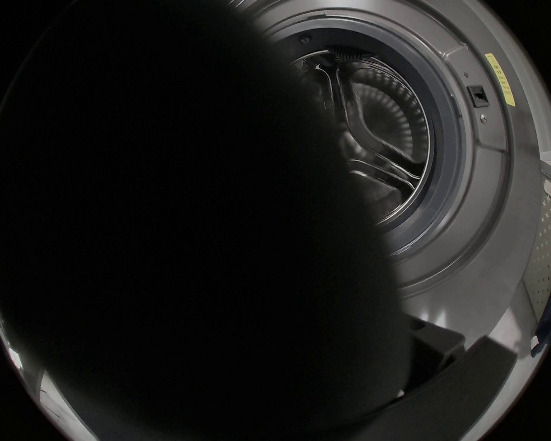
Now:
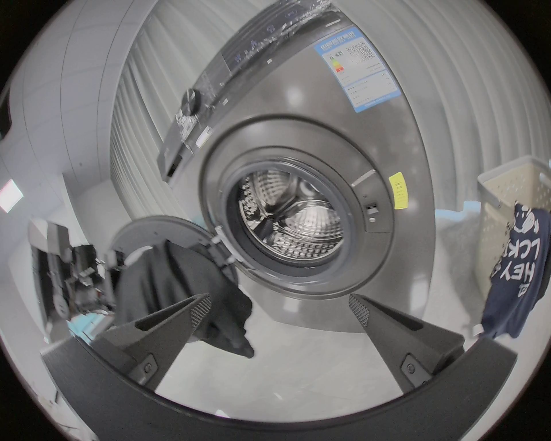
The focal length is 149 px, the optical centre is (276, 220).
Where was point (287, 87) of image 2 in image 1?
out of view
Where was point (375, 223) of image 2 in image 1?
[487, 124]
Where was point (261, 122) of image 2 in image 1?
out of view
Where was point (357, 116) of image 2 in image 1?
out of view
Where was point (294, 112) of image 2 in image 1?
out of view
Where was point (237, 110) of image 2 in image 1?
out of view
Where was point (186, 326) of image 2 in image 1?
on the gripper
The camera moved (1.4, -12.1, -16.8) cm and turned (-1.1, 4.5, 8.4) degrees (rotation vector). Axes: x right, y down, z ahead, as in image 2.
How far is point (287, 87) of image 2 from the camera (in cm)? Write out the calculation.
In image 1: out of view, so can't triangulate
Estimated depth ≈ 16.5 cm
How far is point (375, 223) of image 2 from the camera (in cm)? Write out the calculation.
In image 1: (487, 124)
Lens distortion: too large to triangulate
Estimated depth ≈ 21.8 cm
